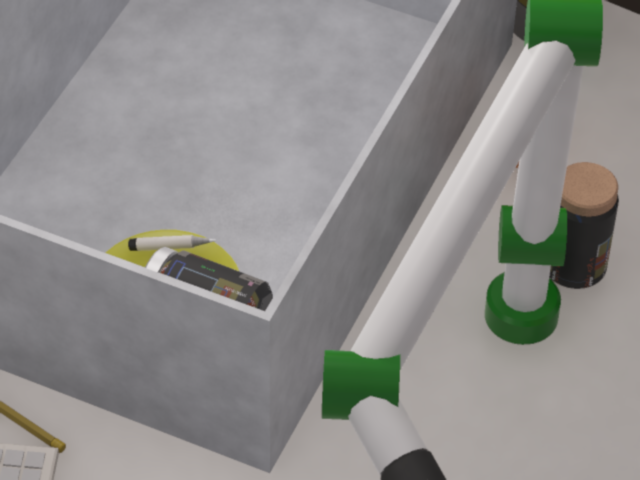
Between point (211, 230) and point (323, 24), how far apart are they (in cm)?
30.8

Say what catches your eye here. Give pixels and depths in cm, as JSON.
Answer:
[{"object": "jar", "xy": [587, 224], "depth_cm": 205.7}]

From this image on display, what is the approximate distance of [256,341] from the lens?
1.854 m

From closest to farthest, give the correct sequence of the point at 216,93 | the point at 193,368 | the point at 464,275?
the point at 193,368, the point at 464,275, the point at 216,93

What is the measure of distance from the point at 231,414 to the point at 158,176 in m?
0.353

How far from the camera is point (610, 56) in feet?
7.678

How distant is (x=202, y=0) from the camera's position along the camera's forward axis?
238.2 centimetres

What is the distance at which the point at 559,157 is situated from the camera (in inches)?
74.61

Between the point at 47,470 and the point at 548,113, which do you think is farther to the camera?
the point at 47,470

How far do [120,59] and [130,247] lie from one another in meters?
0.278

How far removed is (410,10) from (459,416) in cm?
52.3

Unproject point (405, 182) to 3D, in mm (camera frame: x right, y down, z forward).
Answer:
(81, -54, 2108)

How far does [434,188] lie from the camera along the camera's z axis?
2217 millimetres

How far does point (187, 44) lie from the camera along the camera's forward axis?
2338 millimetres

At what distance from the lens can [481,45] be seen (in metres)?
2.217

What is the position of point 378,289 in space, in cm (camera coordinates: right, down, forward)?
(5.6, 4.7, 213.2)

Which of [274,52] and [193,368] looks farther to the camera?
[274,52]

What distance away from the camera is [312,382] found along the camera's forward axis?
202.8cm
